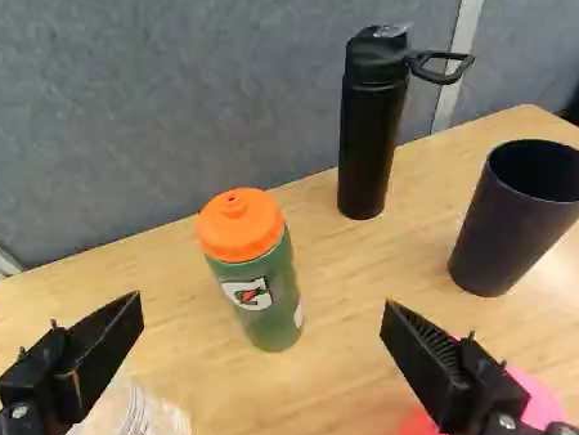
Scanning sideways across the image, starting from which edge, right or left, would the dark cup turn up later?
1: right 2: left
2: left
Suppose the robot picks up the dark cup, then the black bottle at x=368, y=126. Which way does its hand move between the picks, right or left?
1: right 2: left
2: left
